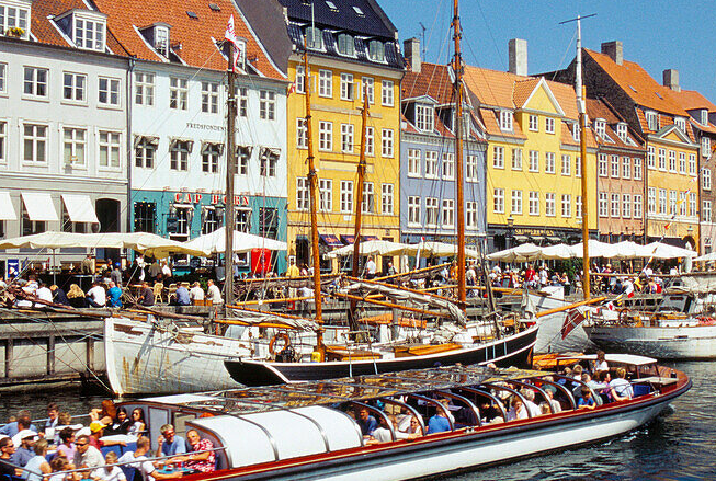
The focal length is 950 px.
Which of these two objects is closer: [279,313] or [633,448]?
[633,448]

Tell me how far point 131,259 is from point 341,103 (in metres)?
16.0

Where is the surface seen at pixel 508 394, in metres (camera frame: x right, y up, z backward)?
(3.24, -3.34, -20.62)

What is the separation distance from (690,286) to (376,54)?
21488 mm

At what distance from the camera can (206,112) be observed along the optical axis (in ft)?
155

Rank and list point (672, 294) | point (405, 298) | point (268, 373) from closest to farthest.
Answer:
point (268, 373) < point (405, 298) < point (672, 294)

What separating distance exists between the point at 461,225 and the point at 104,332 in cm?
1296

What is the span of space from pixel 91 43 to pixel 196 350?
883 inches

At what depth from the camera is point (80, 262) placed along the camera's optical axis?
4013 centimetres

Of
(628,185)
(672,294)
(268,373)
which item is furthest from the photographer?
(628,185)

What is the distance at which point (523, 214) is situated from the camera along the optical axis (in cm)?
6324

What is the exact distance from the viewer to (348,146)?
2084 inches

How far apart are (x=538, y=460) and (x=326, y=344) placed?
11363 millimetres

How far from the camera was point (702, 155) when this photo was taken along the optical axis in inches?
3122

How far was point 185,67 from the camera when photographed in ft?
152

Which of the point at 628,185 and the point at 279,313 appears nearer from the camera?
the point at 279,313

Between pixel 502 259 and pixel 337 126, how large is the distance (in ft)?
38.8

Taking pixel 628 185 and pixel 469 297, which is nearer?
pixel 469 297

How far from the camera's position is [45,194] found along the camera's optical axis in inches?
1629

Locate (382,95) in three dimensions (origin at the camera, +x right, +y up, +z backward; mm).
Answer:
(1397, 8403, -55116)

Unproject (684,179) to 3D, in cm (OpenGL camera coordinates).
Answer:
(2625, 494, -7679)

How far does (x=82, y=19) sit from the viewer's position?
142ft

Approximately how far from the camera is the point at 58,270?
37474 millimetres
